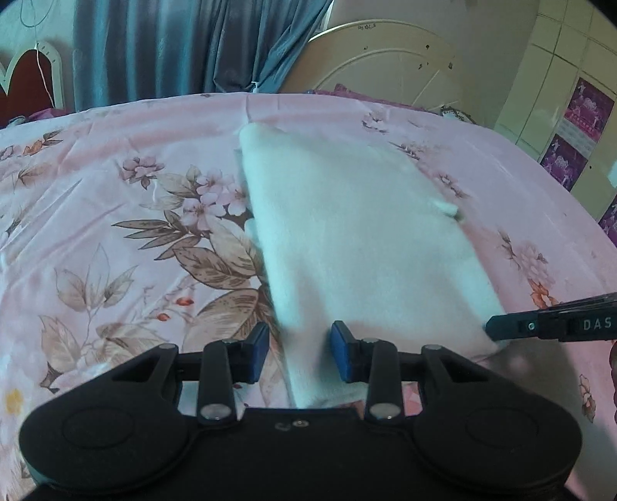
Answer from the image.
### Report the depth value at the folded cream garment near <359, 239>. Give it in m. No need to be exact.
0.19 m.

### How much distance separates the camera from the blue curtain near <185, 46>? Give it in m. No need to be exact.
1.03 m.

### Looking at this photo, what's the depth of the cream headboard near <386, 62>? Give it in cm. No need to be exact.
143 cm.

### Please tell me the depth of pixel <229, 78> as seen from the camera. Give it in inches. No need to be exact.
50 in.

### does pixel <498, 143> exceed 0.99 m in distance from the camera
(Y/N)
N.

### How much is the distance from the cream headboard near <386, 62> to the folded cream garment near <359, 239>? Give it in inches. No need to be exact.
71 in.

